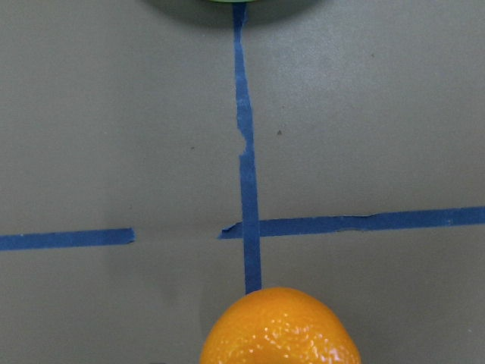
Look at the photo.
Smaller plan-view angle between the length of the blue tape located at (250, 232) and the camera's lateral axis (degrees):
87 degrees
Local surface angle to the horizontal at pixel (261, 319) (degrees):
45 degrees
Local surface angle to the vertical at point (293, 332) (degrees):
67 degrees
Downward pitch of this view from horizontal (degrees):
81 degrees
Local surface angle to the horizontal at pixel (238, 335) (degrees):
34 degrees
